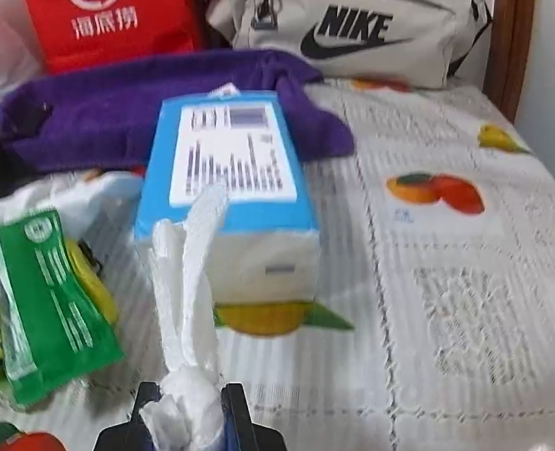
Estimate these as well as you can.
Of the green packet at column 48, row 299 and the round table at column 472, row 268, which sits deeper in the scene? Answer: The round table
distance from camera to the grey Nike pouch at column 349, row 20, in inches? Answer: Approximately 17.2 inches
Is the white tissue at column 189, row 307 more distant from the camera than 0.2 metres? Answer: No
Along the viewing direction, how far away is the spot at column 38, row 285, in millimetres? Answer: Approximately 165 millimetres
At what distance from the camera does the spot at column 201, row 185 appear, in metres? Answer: Approximately 0.201 metres
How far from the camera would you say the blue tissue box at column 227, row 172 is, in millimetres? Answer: Approximately 210 millimetres
